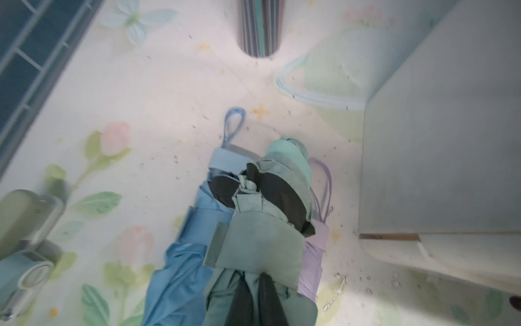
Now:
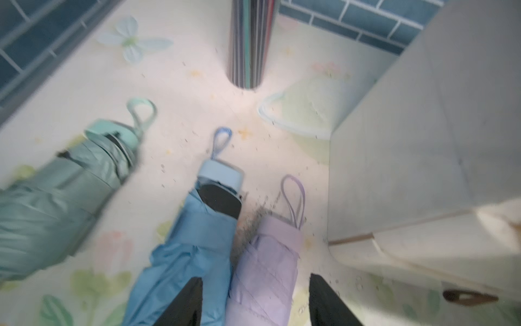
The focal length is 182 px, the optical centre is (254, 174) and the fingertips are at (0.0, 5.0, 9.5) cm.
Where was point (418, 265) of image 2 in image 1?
[483, 276]
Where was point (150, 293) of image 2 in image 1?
[162, 296]
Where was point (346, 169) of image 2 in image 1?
[385, 148]
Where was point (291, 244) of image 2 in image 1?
[314, 240]
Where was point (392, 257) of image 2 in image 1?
[444, 264]
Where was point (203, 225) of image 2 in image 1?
[215, 223]
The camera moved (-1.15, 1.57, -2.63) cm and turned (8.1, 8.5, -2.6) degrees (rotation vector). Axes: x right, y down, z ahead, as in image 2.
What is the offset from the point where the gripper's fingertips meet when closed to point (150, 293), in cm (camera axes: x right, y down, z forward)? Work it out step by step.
In image 1: (162, 296)
Lens distortion: small
Without the rotation = (162, 296) rotated by (-8.1, -8.5, 2.6) degrees = (103, 347)
Shift in y = 347 - 293 = 54 px
Pixels from centre = 347 - 174 = 173 px
Depth = (focal length · move down - pixels from centre · move ahead) / shift = (182 · 1.57 - 173 · (-2.63)) / 54 = (285.74 - (-454.99)) / 54 = 740.73 / 54 = 13.7 cm
Right of the camera ≈ -7.8 cm
Down from the camera ≈ 8.3 cm
Offset = (right, down, depth) - fingertips = (-7.8, 8.3, 13.7) - (0.0, 5.0, 9.5) = (-7.8, 3.3, 4.2) cm
Between the fingers? no
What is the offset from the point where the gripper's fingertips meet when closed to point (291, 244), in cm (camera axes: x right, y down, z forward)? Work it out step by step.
In image 1: (314, 240)
Lens distortion: small
Without the rotation = (314, 240) rotated by (-8.1, -8.5, 2.6) degrees = (284, 270)
Shift in y = 270 - 244 = 26 px
Pixels from centre = 270 - 174 = 96 px
Depth = (focal length · move down - pixels from centre · move ahead) / shift = (182 · 1.57 - 96 · (-2.63)) / 26 = (285.74 - (-252.48)) / 26 = 538.22 / 26 = 20.7 cm
Right of the camera ≈ 4.2 cm
Down from the camera ≈ 7.4 cm
Offset = (right, down, depth) - fingertips = (4.2, 7.4, 20.7) - (0.0, 5.0, 9.5) = (4.2, 2.4, 11.2) cm
Between the fingers? no
